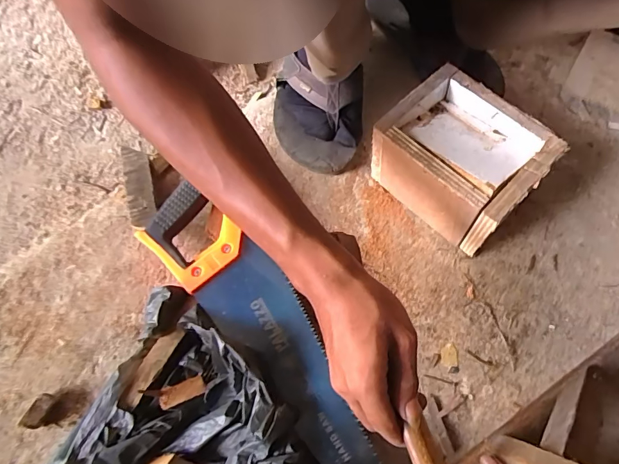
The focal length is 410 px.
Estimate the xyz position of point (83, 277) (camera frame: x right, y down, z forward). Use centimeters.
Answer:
(-25.9, 5.2, 50.1)

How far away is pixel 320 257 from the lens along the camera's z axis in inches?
12.07

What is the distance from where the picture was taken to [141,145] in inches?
23.90

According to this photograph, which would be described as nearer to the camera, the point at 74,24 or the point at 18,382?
the point at 74,24

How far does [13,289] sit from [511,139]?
0.585m

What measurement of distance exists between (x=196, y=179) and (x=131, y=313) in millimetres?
226

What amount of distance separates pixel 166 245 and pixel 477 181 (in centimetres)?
32.9

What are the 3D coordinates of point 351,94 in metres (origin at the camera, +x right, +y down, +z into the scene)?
(0.053, -0.171, 0.502)

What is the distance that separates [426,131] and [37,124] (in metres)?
0.575

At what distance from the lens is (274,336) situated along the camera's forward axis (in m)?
0.411

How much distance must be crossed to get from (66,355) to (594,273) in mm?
590

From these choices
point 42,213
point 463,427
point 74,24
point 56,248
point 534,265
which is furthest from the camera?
point 42,213

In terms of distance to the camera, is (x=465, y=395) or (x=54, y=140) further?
(x=54, y=140)

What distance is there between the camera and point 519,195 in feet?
1.213

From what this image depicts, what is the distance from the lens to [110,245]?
1.684 feet

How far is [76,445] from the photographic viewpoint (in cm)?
39.7

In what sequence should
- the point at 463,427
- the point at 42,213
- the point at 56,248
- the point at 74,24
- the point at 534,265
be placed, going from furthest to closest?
the point at 42,213
the point at 56,248
the point at 534,265
the point at 463,427
the point at 74,24

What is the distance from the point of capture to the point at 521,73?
55.0 centimetres

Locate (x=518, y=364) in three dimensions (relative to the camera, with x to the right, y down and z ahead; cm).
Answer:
(22.2, 14.0, 40.9)

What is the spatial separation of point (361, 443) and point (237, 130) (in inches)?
11.56

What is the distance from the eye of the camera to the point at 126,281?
1.614 ft

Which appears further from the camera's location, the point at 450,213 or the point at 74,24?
the point at 450,213

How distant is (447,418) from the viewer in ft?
1.310
